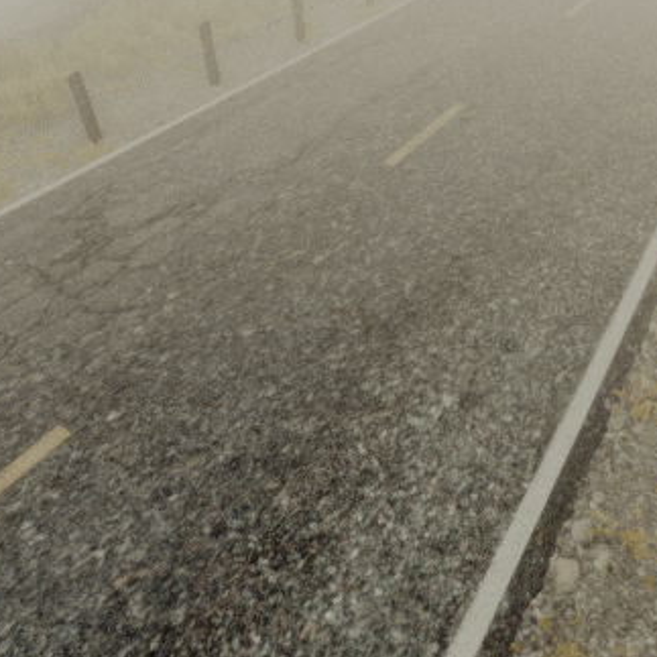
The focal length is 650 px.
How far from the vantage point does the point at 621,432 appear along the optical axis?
5.47 metres

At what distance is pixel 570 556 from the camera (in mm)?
4711

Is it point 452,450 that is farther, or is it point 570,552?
point 452,450

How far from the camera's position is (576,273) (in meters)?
6.86

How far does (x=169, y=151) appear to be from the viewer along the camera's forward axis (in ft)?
31.4

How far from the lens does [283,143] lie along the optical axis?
31.0ft

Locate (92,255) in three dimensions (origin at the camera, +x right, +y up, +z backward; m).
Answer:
(-2.55, 0.82, -7.71)

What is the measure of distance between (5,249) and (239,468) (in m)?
4.43

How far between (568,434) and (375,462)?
1677 mm

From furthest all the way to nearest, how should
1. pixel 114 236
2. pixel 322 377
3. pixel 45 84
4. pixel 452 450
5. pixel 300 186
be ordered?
pixel 45 84 > pixel 300 186 > pixel 114 236 > pixel 322 377 > pixel 452 450

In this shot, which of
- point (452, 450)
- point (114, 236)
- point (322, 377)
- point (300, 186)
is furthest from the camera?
point (300, 186)

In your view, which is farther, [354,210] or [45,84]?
[45,84]

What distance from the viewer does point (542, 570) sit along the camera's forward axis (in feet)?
15.2

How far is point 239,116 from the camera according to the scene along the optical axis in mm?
10287

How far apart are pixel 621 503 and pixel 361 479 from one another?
2113mm

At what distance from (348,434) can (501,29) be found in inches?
409

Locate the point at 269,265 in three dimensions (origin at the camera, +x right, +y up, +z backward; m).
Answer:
(-0.60, 0.69, -7.26)

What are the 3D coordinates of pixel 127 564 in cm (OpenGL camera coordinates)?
(-136, -164, -484)

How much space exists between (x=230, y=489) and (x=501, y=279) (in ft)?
11.6

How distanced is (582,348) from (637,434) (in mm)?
994

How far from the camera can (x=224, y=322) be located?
6.63 m

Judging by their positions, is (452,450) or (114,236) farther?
(114,236)

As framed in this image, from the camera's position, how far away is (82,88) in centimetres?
980
